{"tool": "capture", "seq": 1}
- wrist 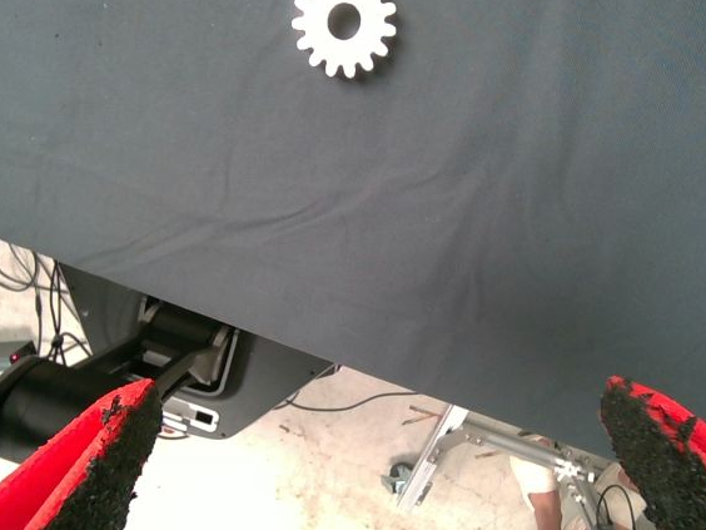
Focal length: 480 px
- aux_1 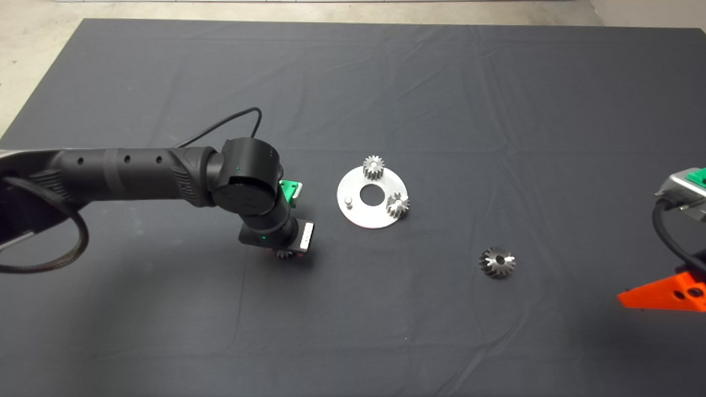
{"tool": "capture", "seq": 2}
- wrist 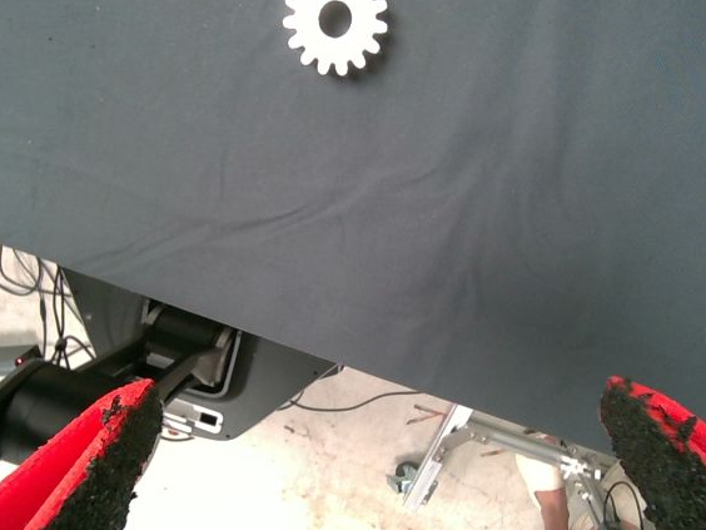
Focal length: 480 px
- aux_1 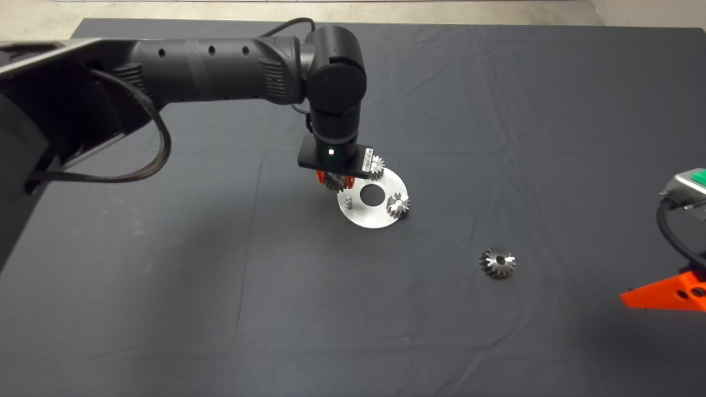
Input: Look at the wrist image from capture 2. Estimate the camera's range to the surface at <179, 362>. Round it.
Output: approx. 78 centimeters
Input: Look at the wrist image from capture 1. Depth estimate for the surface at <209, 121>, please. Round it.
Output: approx. 28 centimeters
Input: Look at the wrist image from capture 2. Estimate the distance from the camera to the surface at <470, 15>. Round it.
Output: approx. 25 centimeters
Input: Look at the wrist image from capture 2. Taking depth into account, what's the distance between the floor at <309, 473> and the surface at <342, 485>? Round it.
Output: approx. 10 centimeters
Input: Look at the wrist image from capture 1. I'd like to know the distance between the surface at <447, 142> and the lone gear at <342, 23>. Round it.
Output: approx. 8 centimeters
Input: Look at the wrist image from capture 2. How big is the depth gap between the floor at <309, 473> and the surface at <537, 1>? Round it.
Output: approx. 113 centimeters
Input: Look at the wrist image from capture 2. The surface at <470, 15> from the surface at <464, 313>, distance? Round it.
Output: approx. 17 centimeters
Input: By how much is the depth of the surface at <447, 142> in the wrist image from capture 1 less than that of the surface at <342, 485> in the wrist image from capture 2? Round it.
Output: 111 centimeters
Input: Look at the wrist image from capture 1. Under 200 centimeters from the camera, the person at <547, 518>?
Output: yes
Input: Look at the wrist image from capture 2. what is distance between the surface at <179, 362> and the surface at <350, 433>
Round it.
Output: approx. 70 centimeters
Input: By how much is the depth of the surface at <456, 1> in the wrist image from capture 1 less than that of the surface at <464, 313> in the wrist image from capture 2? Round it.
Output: 6 centimeters
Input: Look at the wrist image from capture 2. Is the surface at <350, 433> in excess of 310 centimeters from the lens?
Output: no
